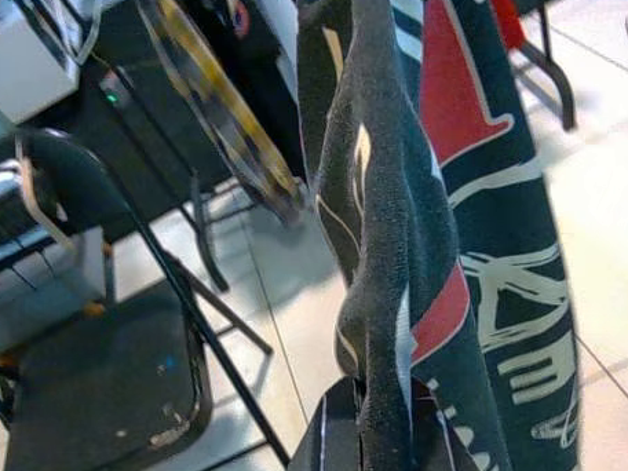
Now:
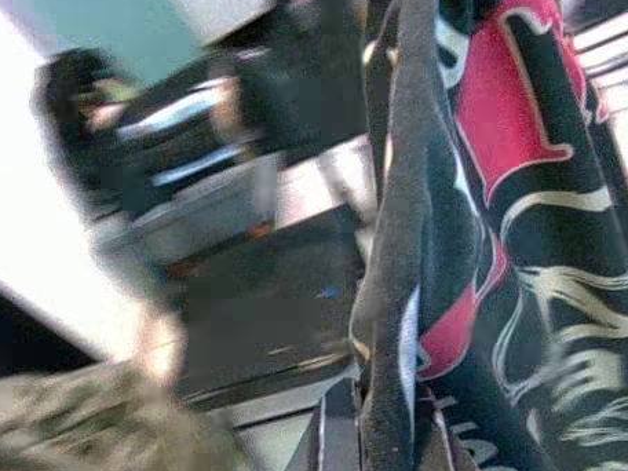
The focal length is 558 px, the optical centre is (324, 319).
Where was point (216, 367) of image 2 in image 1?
[57, 461]
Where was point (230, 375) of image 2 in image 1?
[74, 467]
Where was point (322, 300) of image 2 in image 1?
[164, 372]
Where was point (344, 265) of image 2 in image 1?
[184, 333]
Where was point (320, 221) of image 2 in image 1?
[154, 292]
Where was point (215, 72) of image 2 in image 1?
[20, 150]
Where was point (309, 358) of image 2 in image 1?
[159, 434]
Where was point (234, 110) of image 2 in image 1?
[46, 188]
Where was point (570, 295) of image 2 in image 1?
moved
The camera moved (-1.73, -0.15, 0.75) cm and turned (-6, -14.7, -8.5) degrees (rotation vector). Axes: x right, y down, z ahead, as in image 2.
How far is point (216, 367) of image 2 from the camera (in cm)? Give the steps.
In image 1: (57, 461)
Lens distortion: small
With the camera's turn undone = (57, 461) rotated by (6, 14.7, 8.5) degrees = (208, 364)
Disparity in x = 208 - 216 = -8 px, too small to triangulate
Depth by eye ≈ 89.8 cm
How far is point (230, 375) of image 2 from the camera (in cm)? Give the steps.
In image 1: (74, 467)
Lens distortion: small
With the camera's turn undone = (74, 467) rotated by (6, 14.7, 8.5) degrees = (221, 372)
Disparity in x = 221 - 230 = -9 px, too small to triangulate
Depth by eye ≈ 87.4 cm
